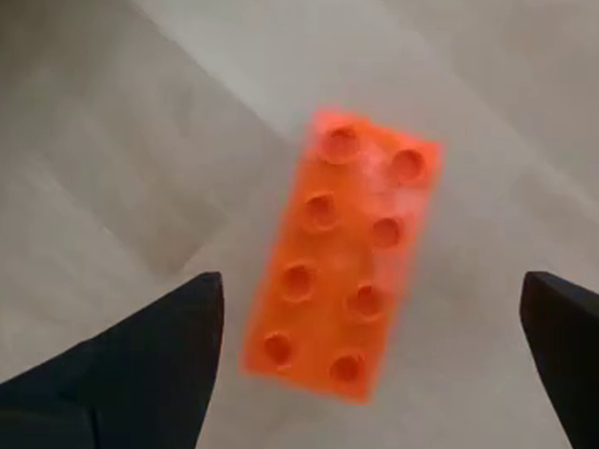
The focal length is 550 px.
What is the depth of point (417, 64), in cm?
15.0
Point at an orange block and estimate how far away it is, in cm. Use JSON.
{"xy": [343, 252], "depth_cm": 12.6}
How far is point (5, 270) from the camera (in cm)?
14.2
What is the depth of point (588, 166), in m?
0.150
